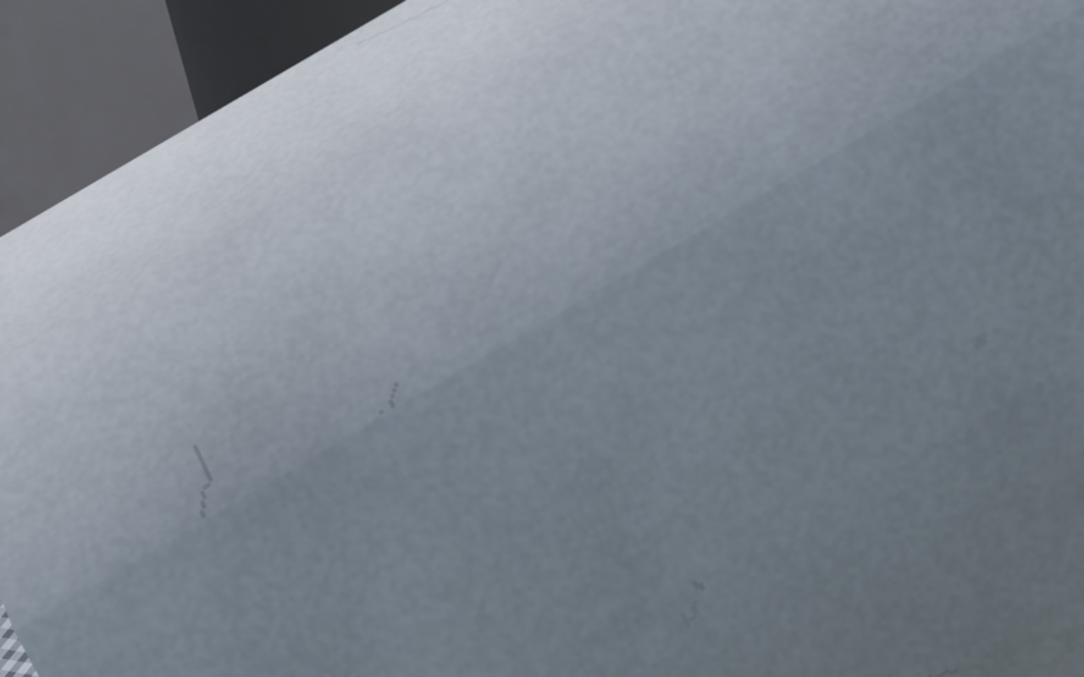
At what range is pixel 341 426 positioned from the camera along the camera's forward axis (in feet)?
0.66

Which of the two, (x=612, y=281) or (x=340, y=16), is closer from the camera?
(x=612, y=281)

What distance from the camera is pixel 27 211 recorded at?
3.02 metres

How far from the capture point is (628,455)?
19.9 centimetres

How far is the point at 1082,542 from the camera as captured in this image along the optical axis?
20.2cm

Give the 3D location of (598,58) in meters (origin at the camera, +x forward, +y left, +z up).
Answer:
(0.212, -0.005, 0.023)

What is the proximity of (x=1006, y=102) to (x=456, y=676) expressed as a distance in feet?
0.20

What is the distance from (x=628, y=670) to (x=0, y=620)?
0.91 meters

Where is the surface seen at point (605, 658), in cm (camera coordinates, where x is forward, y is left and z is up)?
(19.8, -0.5, -2.5)

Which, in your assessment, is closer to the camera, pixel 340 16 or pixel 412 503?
pixel 412 503

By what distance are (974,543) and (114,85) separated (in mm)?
2896

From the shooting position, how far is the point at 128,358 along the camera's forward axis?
0.21 meters

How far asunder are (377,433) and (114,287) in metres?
0.03

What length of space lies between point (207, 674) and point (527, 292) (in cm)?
3.9

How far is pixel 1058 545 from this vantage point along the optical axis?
202 mm

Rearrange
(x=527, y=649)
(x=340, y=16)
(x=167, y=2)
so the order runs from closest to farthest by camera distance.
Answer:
(x=527, y=649)
(x=340, y=16)
(x=167, y=2)

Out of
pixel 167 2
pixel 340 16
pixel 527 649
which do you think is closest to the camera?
pixel 527 649

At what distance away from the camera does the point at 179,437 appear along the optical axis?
0.20 m

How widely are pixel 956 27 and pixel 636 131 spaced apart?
0.088 ft

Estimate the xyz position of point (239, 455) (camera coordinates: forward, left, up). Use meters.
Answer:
(0.203, 0.024, -0.009)

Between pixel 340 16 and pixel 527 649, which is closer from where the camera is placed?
pixel 527 649

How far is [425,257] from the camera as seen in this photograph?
207 millimetres

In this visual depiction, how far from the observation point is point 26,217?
3.03m
